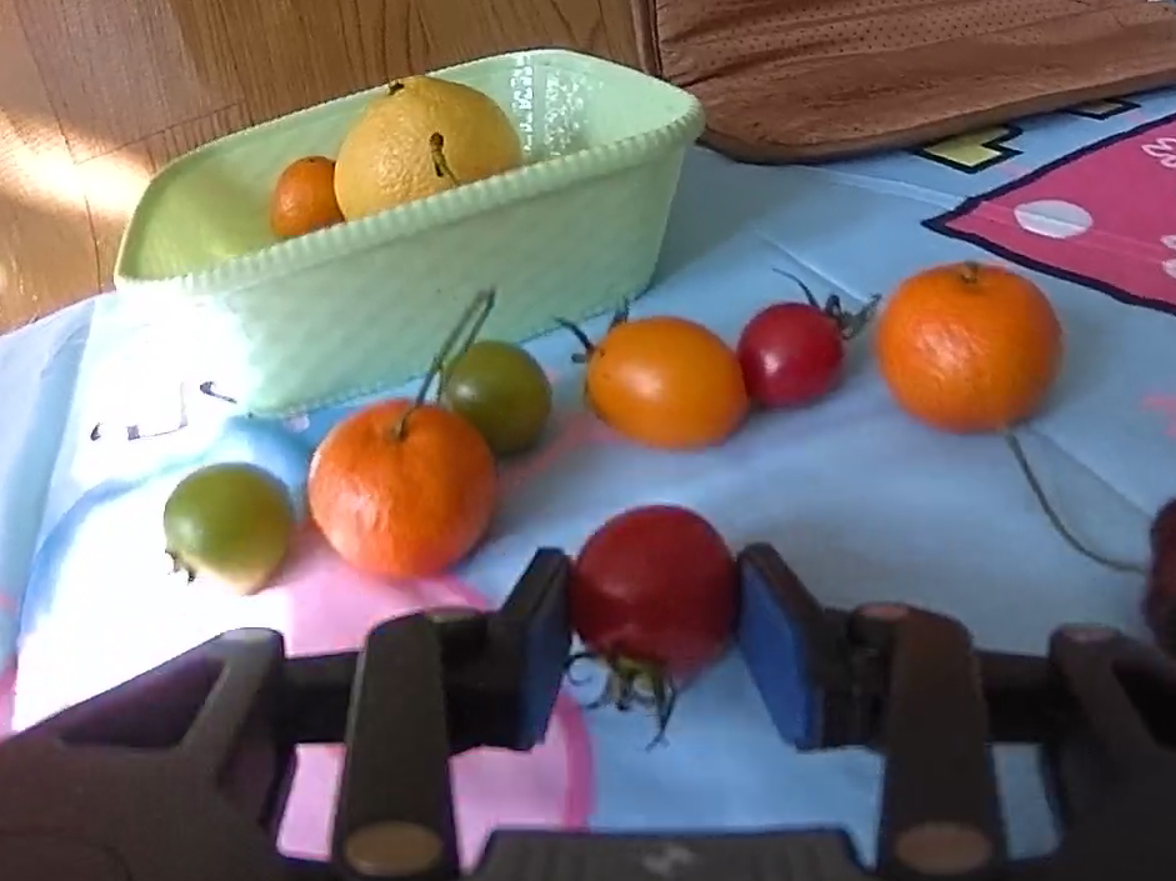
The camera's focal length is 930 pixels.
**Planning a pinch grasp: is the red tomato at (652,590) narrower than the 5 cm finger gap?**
yes

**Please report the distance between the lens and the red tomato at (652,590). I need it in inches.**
5.5 in

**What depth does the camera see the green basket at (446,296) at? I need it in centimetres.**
24.4 cm

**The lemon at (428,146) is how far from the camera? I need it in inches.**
11.5 in

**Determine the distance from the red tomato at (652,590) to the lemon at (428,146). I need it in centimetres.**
19.8 cm

